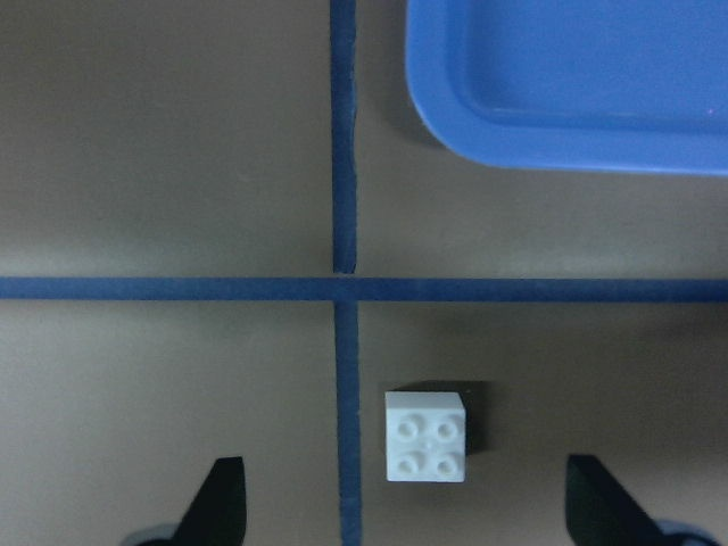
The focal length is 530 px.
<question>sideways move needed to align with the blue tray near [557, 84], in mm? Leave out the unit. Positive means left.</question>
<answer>-63</answer>
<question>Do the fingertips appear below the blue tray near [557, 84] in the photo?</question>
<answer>yes</answer>
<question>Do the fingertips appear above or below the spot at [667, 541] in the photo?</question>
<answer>above</answer>
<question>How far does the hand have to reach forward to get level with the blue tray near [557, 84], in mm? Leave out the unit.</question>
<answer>64</answer>
